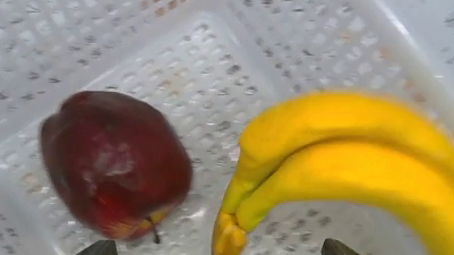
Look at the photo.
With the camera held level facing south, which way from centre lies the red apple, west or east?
east
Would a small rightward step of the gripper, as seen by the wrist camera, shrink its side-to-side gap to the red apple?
no
